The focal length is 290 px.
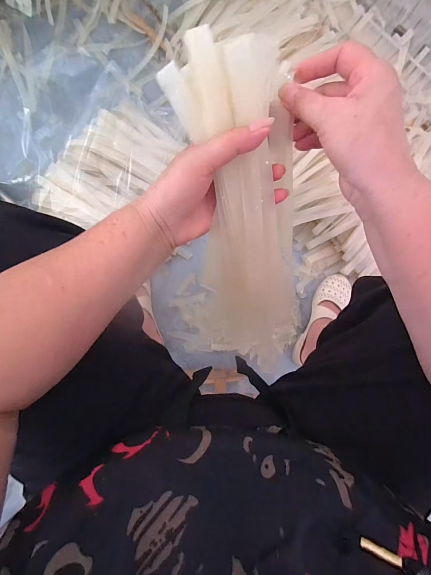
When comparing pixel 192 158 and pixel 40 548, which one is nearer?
pixel 40 548

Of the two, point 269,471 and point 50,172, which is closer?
point 269,471

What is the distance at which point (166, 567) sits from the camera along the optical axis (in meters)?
0.155

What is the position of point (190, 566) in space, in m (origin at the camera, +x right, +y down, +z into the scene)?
(-0.014, 0.155, 0.160)

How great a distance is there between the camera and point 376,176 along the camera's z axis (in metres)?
0.202

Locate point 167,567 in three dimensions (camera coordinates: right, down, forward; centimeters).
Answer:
(-2.6, 15.1, 15.5)

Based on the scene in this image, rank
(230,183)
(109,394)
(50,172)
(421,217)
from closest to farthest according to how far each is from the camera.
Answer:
(421,217), (230,183), (109,394), (50,172)

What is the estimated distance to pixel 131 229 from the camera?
235mm

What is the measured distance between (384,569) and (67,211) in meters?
0.698

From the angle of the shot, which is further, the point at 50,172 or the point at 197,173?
the point at 50,172

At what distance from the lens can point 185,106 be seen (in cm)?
21.9

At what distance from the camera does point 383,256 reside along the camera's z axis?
9.14 inches

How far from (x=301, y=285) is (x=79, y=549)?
0.664 m

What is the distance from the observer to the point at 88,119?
26.54 inches

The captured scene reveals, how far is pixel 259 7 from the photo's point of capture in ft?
2.367

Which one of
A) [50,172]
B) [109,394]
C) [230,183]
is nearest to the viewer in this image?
[230,183]

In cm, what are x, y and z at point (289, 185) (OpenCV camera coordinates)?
(7.3, -10.0, 28.1)

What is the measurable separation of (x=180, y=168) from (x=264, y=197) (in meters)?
0.081

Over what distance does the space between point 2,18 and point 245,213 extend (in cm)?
97.0

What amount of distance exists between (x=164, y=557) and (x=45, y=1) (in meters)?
1.111

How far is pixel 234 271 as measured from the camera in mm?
305

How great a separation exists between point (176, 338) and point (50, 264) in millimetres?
499

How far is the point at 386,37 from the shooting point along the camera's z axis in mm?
743
